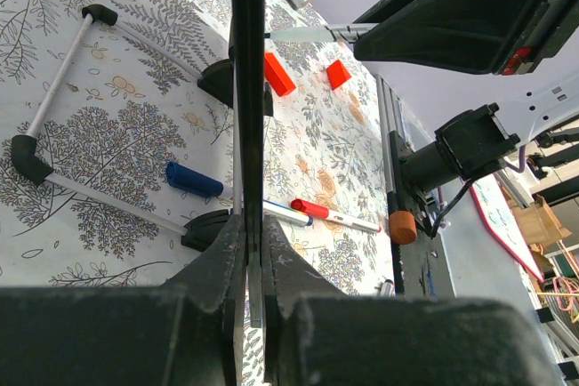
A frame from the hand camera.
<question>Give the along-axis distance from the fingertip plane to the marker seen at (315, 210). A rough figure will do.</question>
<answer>0.12 m</answer>
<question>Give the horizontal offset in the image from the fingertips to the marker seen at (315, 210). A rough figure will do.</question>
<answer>right 0.05 m</answer>
